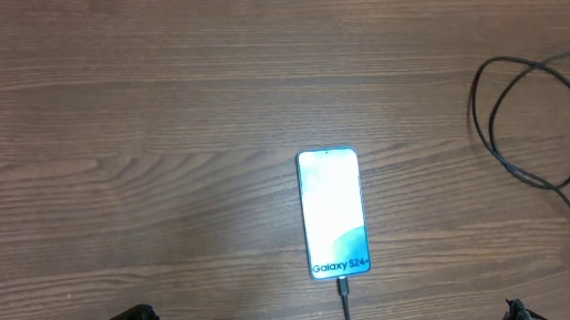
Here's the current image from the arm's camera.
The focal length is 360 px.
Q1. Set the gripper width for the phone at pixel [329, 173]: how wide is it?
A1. Something like 7.5 cm.

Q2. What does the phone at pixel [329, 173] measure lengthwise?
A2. 15.7 cm end to end.

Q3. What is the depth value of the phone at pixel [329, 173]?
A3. Maybe 44.7 cm.

